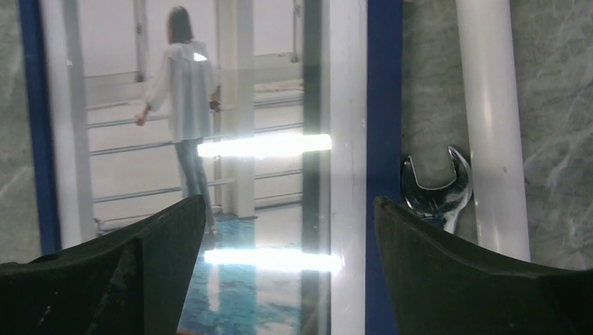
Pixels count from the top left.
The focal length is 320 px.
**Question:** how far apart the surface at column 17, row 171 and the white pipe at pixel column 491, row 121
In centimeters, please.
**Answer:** I get 44.3 centimeters.

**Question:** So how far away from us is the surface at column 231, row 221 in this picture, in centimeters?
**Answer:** That's 24.5 centimeters.

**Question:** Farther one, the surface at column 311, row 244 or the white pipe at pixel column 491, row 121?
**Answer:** Farther: the surface at column 311, row 244

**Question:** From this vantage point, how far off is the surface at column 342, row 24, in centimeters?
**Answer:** Close to 20.2 centimeters.

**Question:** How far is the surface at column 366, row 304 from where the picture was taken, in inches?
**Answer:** It's about 8.3 inches away.

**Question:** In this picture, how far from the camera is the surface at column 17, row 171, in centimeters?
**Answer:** Depth: 34.0 centimeters.

